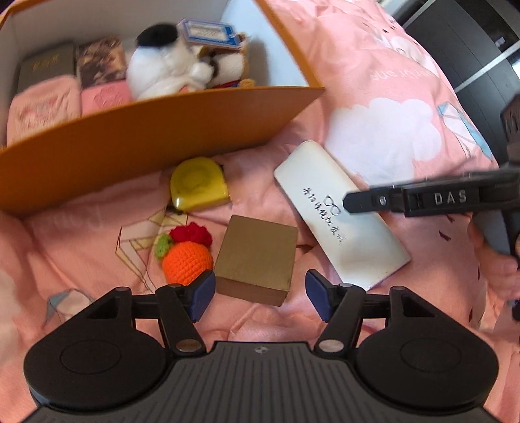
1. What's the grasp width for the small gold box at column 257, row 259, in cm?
5.7 centimetres
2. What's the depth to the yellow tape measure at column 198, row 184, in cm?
21.3 centimetres
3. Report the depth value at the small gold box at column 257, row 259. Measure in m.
0.180 metres
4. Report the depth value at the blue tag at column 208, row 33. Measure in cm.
17.3 centimetres
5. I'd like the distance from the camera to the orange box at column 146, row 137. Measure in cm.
14.6 centimetres
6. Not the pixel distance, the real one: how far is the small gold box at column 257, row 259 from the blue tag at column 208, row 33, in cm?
20.7 centimetres
